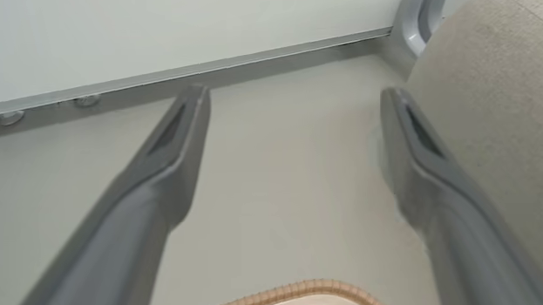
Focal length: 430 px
(1) Would the surface at (56, 116) be more than 95 centimeters from the camera in this shot? Write 1 for yes and 0 for no.
Solution: 0
(2) Would the surface at (358, 292) be more than 30 centimeters from the camera in this shot? Write 1 for yes and 0 for no.
Solution: 1
(3) Would the surface at (390, 288) be more than 100 centimeters from the camera in this shot? Write 1 for yes and 0 for no.
Solution: 0
